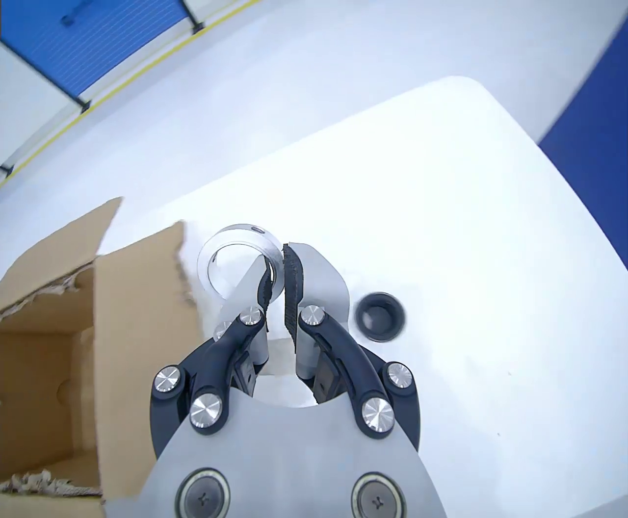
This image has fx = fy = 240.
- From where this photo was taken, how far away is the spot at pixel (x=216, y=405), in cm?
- About 6.3 centimeters
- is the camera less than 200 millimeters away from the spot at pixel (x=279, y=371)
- No
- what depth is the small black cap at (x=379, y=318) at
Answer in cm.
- About 25.0 centimeters
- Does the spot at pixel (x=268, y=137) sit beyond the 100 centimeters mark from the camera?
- Yes
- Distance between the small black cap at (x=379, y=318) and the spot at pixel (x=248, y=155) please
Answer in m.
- About 1.351 meters
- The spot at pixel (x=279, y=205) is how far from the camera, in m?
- About 0.403 meters
